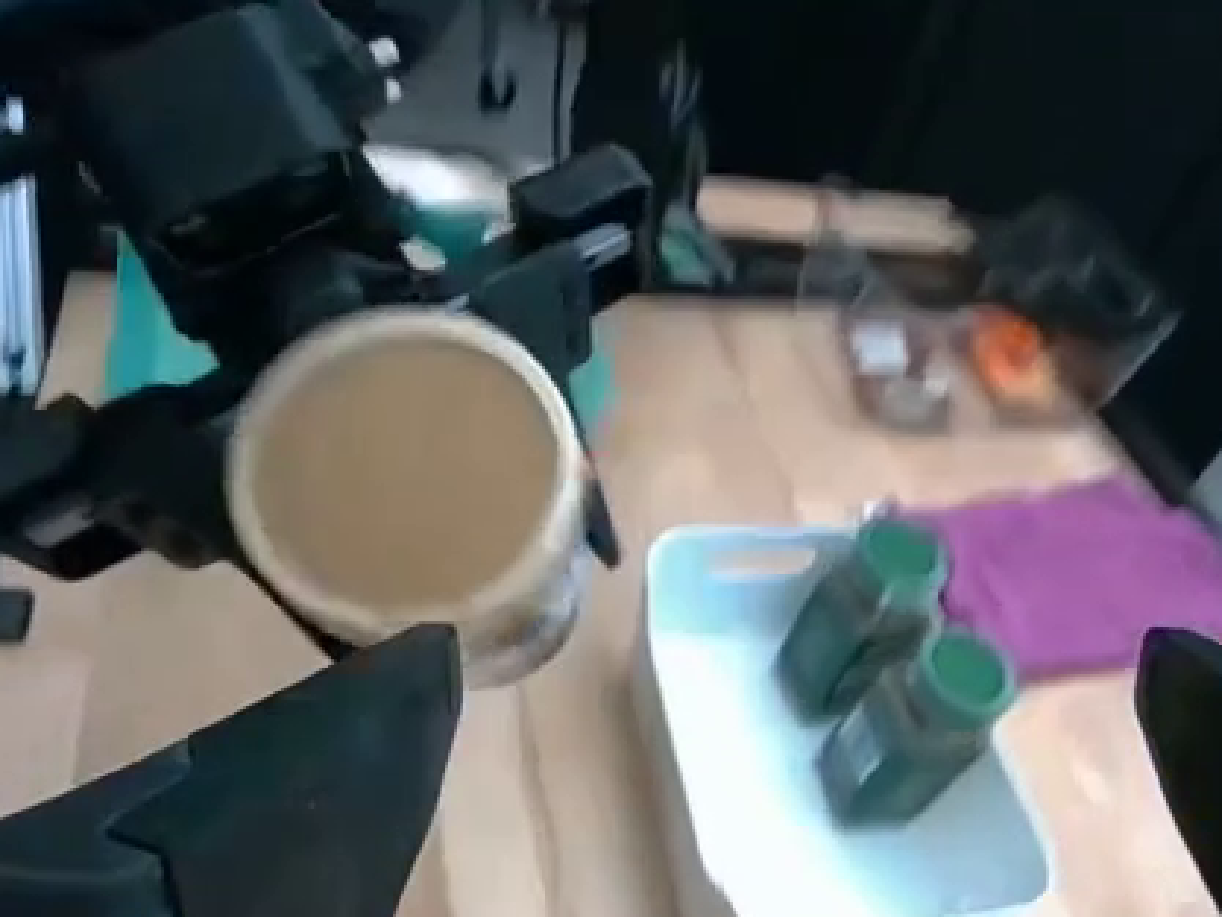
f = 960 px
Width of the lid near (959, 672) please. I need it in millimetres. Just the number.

38

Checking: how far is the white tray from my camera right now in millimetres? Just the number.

421

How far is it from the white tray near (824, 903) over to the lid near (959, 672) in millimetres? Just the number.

123

